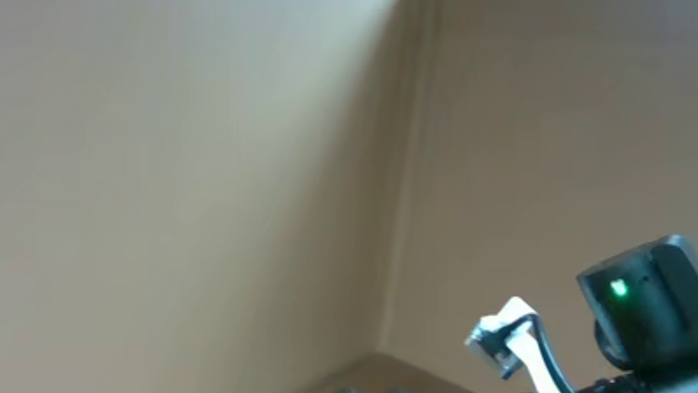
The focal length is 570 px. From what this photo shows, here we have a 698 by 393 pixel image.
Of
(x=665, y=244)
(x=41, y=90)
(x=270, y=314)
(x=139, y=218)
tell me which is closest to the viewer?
(x=665, y=244)

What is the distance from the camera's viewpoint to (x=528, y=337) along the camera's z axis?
15.04 inches

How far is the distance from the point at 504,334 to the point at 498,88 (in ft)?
2.203

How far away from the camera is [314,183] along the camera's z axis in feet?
3.018

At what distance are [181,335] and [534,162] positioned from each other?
618 millimetres

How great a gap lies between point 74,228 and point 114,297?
0.102 metres

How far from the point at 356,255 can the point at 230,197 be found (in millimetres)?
339

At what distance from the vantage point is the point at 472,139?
1014 millimetres

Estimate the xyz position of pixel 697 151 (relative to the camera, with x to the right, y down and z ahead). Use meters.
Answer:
(0.505, -0.065, 0.801)

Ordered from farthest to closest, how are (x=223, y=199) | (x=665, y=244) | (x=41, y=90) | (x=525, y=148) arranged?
(x=525, y=148), (x=223, y=199), (x=41, y=90), (x=665, y=244)

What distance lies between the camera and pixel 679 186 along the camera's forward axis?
81.6 cm

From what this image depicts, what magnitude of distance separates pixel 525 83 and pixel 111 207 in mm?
669

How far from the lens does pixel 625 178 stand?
0.863 m

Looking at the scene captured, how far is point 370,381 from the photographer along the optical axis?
1.058 metres

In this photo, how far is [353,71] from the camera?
0.939 m

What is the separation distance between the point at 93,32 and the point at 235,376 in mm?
527

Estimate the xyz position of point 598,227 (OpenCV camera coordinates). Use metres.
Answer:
(0.401, 0.049, 0.892)

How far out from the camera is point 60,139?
588 millimetres

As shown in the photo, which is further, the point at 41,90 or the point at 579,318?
the point at 579,318

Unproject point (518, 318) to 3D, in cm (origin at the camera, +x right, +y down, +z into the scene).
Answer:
(11.8, 8.5, 38.8)

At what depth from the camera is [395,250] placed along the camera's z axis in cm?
113.4

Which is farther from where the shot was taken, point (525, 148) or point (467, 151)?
point (467, 151)

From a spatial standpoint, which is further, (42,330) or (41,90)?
(42,330)
